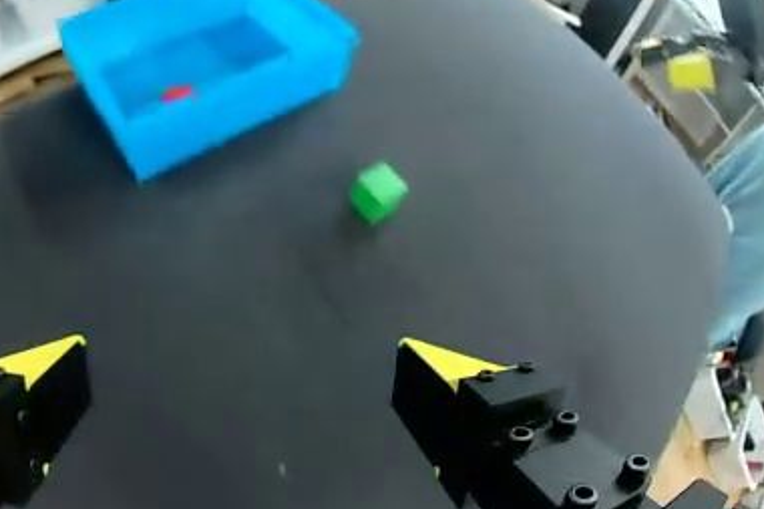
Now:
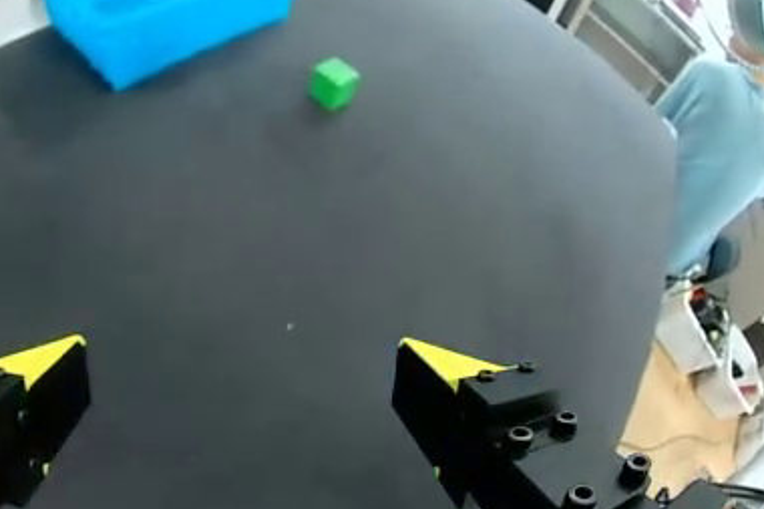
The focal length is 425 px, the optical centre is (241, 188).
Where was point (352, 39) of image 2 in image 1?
[409, 122]
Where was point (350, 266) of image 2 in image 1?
[355, 416]
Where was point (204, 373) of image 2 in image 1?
[196, 503]
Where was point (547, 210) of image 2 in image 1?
[579, 346]
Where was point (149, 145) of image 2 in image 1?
[169, 259]
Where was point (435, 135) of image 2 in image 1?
[479, 258]
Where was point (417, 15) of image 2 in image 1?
[484, 84]
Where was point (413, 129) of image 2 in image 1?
[456, 251]
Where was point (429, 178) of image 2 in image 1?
[461, 314]
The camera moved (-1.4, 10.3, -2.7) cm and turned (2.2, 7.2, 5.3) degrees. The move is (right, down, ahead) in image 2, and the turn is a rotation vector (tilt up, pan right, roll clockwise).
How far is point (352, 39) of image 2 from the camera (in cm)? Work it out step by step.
Same point in image 1: (409, 122)
Lens distortion: too large to triangulate
Depth by eye ≈ 44.2 cm
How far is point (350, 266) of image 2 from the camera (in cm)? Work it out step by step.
Same point in image 1: (355, 416)
Lens distortion: too large to triangulate
Depth by eye ≈ 27.7 cm
